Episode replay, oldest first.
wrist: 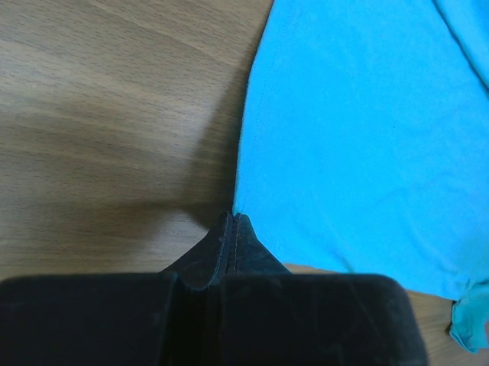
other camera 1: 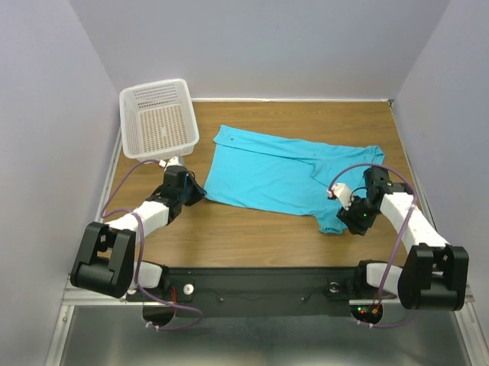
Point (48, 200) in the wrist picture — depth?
0.132 metres
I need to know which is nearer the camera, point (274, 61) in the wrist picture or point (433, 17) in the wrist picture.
point (274, 61) in the wrist picture
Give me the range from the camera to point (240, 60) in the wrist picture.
0.167 metres
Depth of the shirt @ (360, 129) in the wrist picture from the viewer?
0.226 metres
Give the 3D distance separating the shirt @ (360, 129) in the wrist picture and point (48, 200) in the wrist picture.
0.204 metres
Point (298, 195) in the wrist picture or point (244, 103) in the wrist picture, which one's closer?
point (244, 103) in the wrist picture
